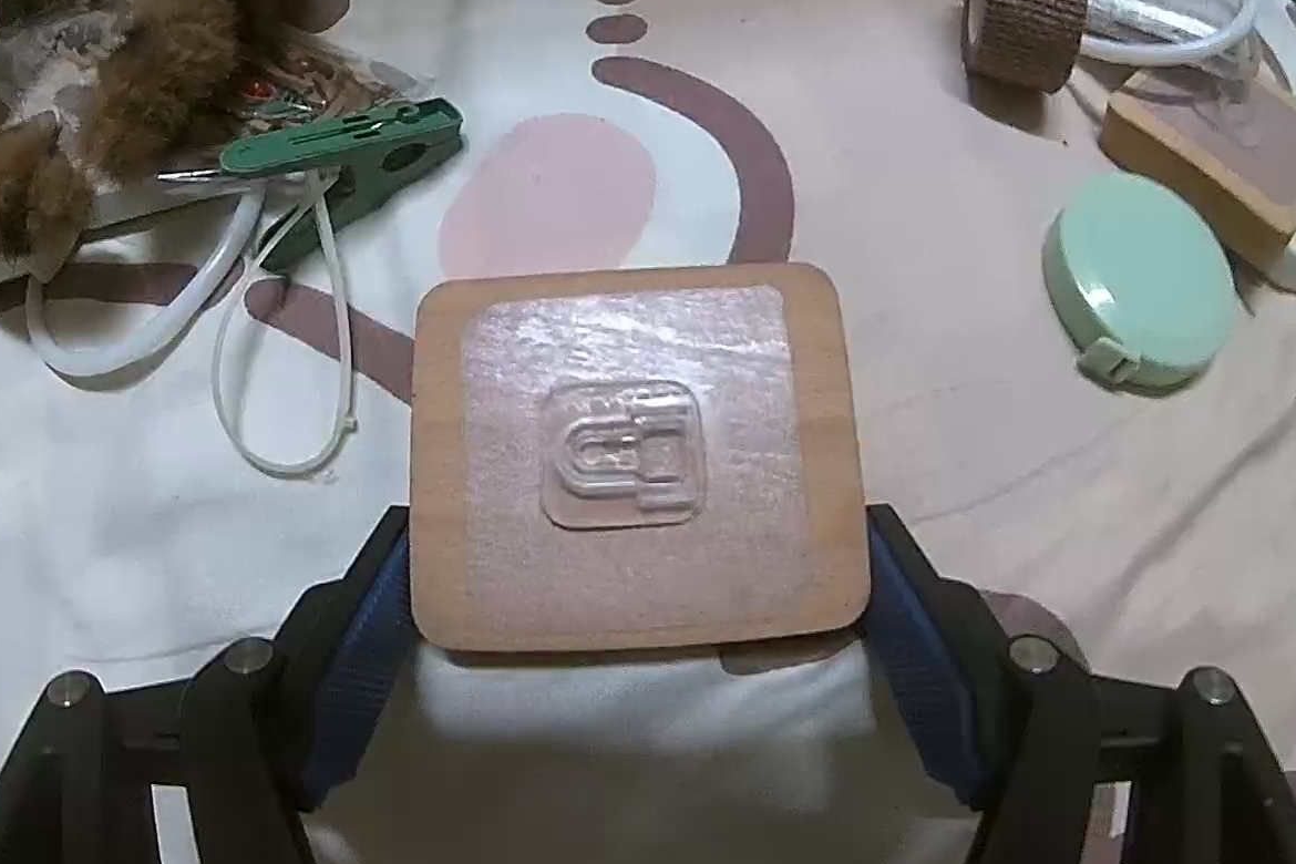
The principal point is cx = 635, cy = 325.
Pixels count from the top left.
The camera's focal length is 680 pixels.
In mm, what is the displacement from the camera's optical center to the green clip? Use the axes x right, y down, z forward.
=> (-54, -38, 124)
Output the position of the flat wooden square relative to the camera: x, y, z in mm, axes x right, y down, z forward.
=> (1, 18, 104)
